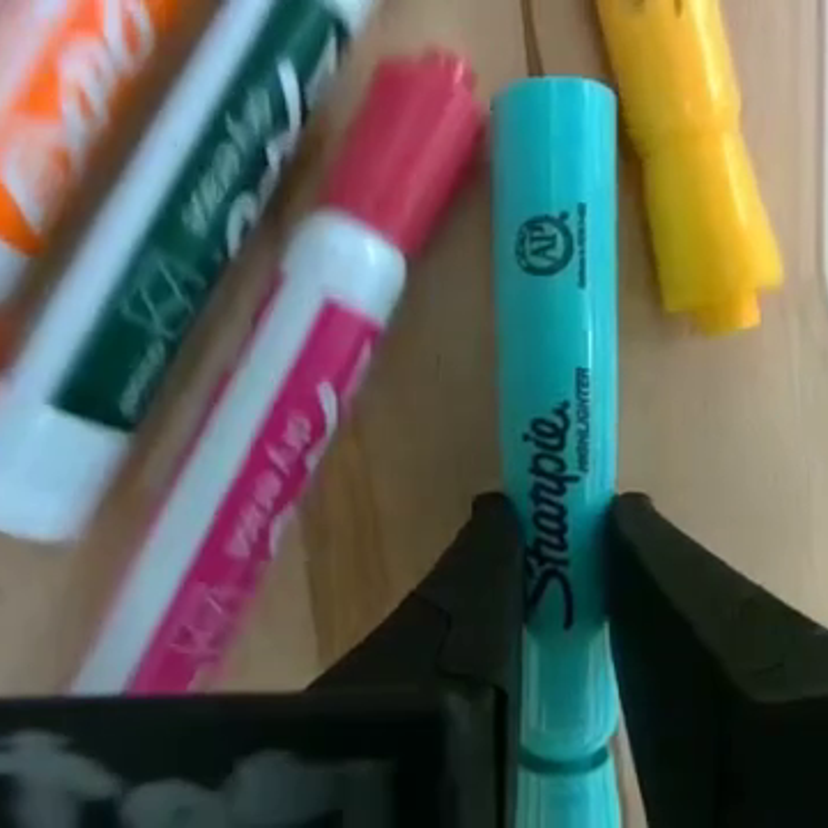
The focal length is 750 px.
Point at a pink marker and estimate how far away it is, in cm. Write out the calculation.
Position in the image: (307, 380)
Opposite edges: (239, 362), (346, 415)
Size in pixels = √((346 - 239)² + (415 - 362)²) = 119 px
True size ≈ 1.5 cm
Distance from the camera = focal length · true size / size in pixels = 750 · 1.5 / 119 = 9.5 cm
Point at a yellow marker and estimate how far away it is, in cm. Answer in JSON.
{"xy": [686, 162], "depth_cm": 11.4}
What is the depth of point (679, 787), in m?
0.073
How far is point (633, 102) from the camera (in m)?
0.115
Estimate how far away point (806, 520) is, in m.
0.126
